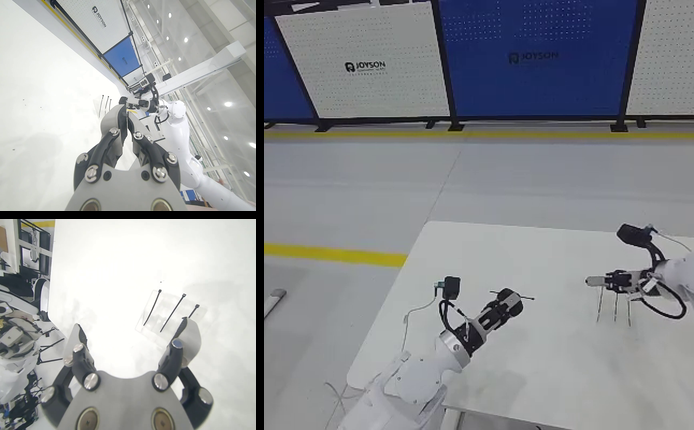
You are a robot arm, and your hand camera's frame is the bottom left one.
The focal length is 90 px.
What distance separates the desk at x=120, y=268 from pixel x=231, y=339 in m?

They're about 0.290 metres apart.

depth check: pixel x=196, y=308 beyond pixel x=152, y=341?

No.

Between the desk at x=120, y=268 and pixel x=49, y=261, what's closest to the camera?

Closer: the desk at x=120, y=268

I need to know which is nearer the camera, pixel x=189, y=384 or pixel x=119, y=285.

Looks like pixel x=189, y=384.

I want to know how far pixel x=227, y=285 is from the camera. [m]

0.132 metres.

